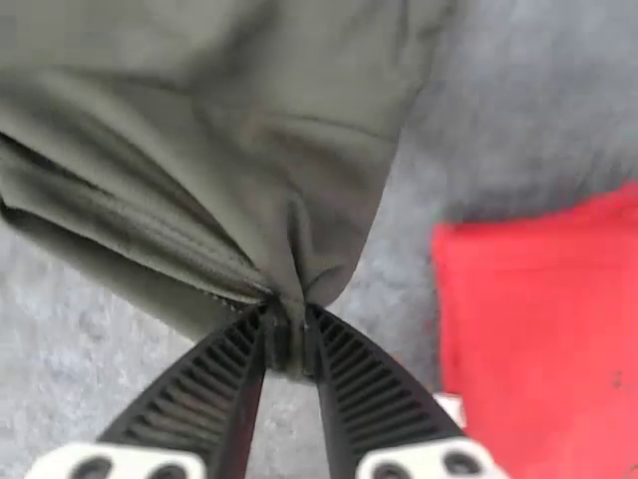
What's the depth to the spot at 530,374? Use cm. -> 19.4 cm
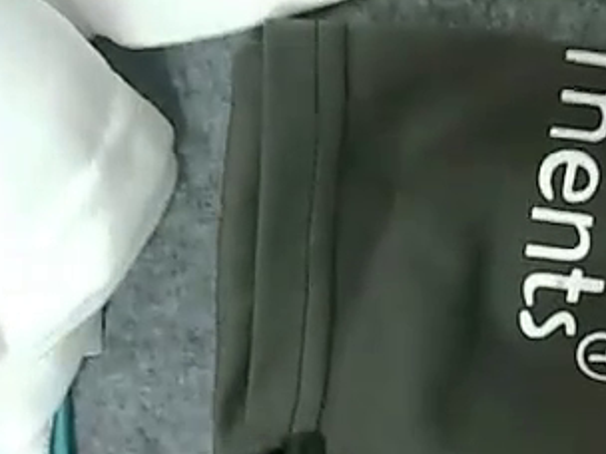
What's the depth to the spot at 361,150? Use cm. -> 19.6 cm
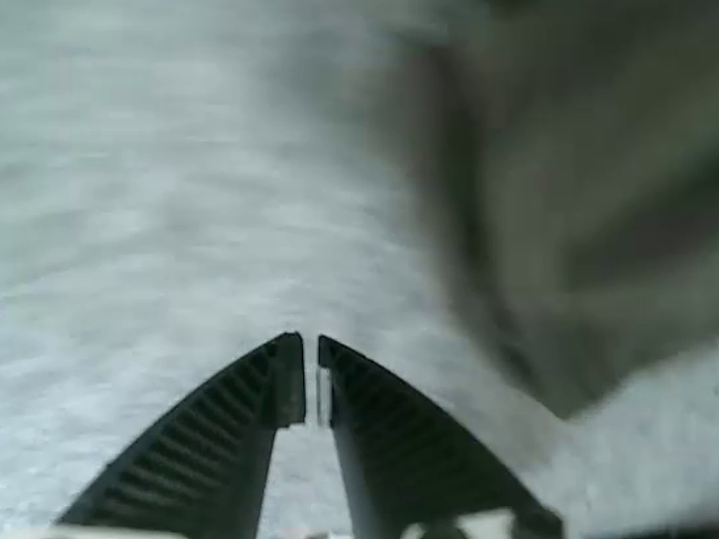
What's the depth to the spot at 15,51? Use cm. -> 12.4 cm
